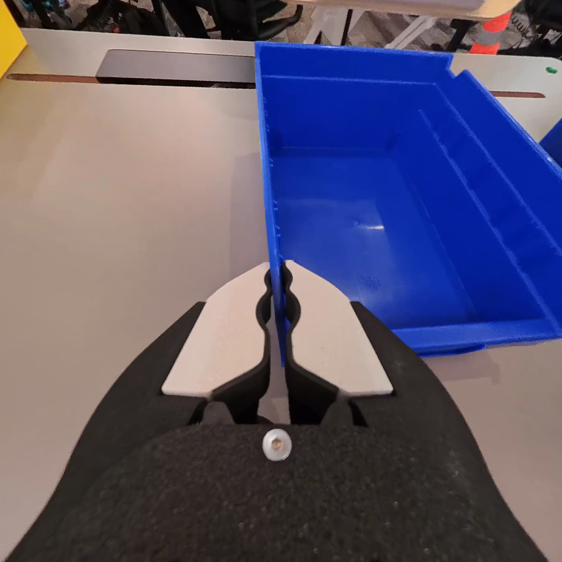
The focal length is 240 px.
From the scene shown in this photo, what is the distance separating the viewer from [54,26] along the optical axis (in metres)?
0.74

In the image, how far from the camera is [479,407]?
0.616ft

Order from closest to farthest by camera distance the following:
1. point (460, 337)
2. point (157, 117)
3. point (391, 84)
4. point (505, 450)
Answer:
point (460, 337)
point (505, 450)
point (391, 84)
point (157, 117)

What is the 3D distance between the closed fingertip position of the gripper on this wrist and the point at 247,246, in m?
0.11

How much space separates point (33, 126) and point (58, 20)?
275.3 centimetres

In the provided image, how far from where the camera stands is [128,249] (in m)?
0.23

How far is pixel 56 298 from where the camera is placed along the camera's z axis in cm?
20.4

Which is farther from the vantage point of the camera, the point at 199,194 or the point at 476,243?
the point at 199,194

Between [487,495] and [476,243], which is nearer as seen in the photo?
[487,495]

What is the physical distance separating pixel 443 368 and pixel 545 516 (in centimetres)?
10.2

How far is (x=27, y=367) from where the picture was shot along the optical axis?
0.18 m

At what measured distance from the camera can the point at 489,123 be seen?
212 mm

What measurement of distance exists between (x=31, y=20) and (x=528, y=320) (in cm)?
328.5

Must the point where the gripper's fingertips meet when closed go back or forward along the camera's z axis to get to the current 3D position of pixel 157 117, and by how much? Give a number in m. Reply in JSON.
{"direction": "forward", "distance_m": 0.188}

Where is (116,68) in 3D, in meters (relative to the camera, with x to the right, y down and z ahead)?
(-0.267, -0.344, 0.381)

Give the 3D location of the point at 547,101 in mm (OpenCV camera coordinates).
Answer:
(493, -332, 437)

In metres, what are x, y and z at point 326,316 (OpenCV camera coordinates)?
(0.017, 0.013, 0.088)

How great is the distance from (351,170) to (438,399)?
304 mm

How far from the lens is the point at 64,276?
0.701 ft

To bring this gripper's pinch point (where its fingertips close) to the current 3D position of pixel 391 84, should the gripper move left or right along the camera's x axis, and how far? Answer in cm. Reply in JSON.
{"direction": "right", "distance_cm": 12.5}

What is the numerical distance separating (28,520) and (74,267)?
17.8 centimetres

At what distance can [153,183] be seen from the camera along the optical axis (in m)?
0.27

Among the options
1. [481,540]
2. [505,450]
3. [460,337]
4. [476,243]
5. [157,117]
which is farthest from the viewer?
[157,117]

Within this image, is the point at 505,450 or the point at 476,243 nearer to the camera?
the point at 505,450

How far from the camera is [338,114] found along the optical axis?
0.29m

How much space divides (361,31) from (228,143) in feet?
10.68

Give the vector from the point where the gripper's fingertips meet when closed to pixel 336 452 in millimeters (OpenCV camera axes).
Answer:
(12, 44, -95)
